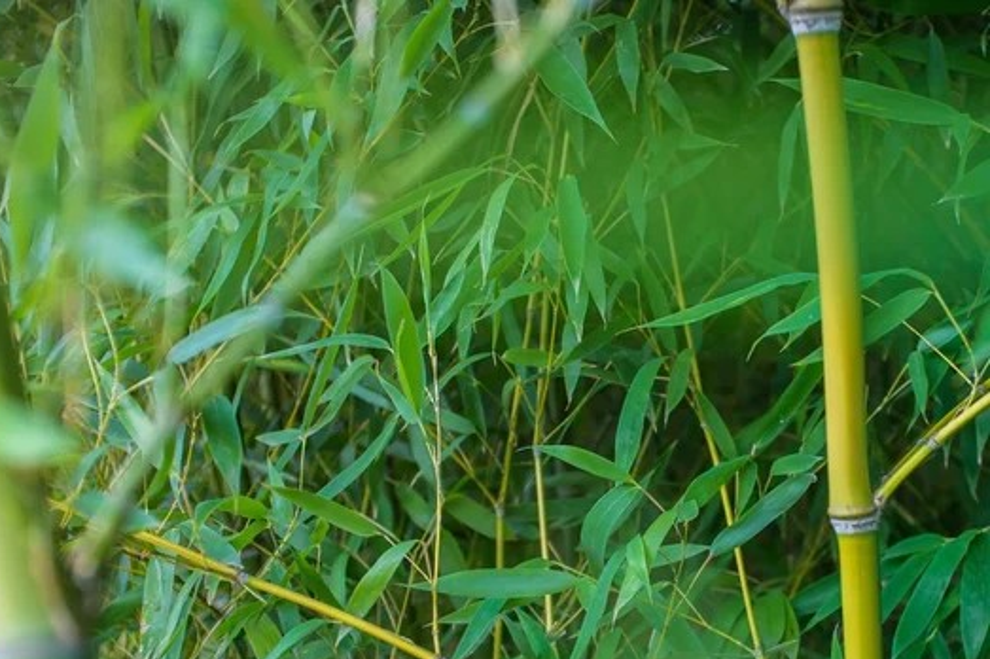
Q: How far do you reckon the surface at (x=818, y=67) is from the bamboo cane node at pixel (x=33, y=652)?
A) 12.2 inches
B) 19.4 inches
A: B) 19.4 inches
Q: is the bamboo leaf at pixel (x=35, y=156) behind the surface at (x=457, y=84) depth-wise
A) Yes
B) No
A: B) No
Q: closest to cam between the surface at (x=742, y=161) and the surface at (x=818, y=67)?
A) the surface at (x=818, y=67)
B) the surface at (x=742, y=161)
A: A) the surface at (x=818, y=67)
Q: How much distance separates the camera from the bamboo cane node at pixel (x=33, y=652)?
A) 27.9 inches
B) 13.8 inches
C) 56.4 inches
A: A) 27.9 inches
